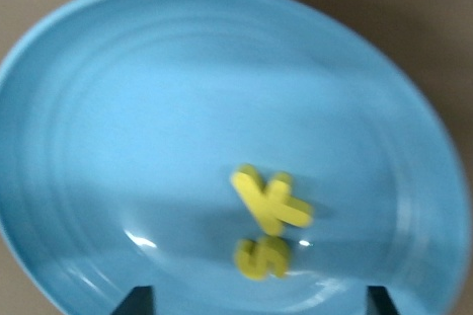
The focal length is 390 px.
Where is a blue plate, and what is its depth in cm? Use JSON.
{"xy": [80, 105], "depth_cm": 16.1}
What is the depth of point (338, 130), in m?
0.15
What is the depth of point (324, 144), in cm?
15.4
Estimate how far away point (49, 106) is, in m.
0.16
